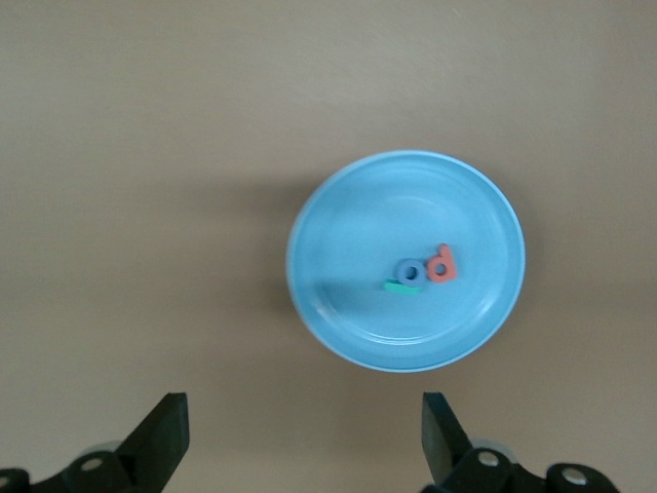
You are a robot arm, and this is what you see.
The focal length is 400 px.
Could you estimate how far the blue plate at (349, 205) is from the camera? Reply in plain English. Answer: Its depth is about 13.5 inches.
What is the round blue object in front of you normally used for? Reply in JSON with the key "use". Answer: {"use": "serving or holding food"}
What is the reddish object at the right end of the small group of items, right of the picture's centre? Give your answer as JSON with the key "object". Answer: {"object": "letter-shaped piece"}
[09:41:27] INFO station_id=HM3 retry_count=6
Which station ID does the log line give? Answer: HM3
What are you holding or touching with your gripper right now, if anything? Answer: Nothing; the gripper is empty.
